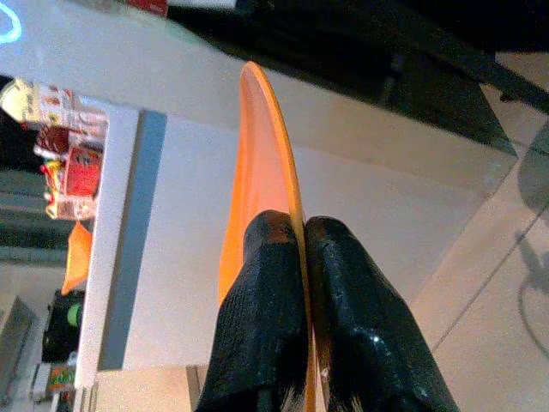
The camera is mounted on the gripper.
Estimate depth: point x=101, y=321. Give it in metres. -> 0.608 m.
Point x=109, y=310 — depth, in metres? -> 0.614 m.
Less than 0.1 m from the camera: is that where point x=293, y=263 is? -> Yes.
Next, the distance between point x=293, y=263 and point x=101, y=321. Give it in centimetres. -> 64.9 cm.
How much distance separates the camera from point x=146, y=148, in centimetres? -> 49.2 cm.
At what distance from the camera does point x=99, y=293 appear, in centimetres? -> 57.2 cm.
